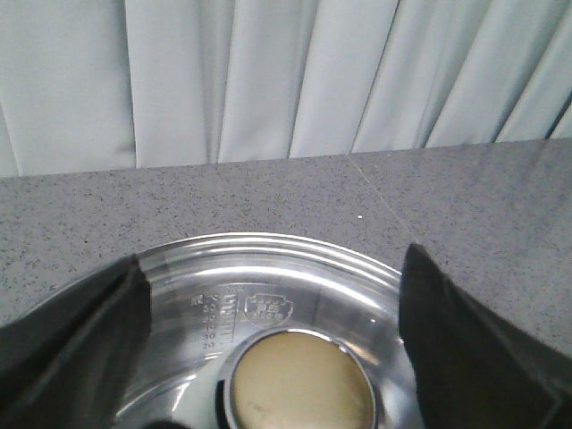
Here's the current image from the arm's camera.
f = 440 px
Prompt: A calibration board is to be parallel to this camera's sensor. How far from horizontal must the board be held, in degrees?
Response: 51

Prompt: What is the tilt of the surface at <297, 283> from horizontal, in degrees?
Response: 69

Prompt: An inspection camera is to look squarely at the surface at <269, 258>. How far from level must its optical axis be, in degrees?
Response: 44

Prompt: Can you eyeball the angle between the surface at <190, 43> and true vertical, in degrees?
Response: 3

